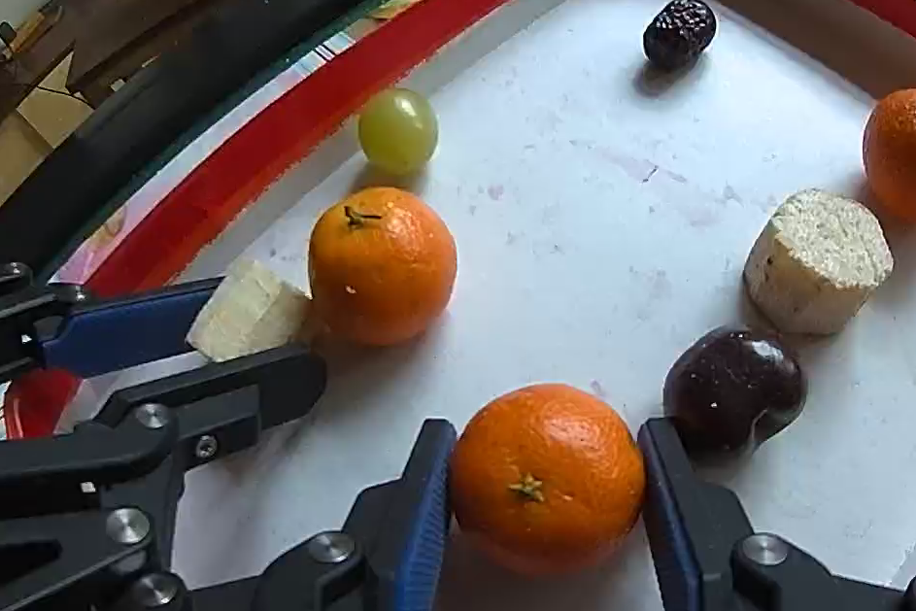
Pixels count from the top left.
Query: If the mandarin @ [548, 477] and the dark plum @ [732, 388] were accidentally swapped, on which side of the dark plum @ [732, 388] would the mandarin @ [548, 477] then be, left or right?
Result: Right.
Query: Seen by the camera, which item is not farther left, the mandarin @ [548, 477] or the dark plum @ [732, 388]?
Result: The dark plum.
